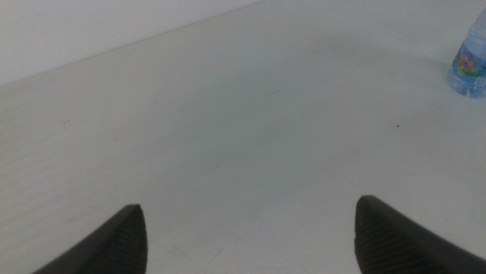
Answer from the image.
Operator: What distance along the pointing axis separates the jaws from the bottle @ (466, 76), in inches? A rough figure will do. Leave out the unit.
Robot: 13
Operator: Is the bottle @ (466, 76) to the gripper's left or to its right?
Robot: right
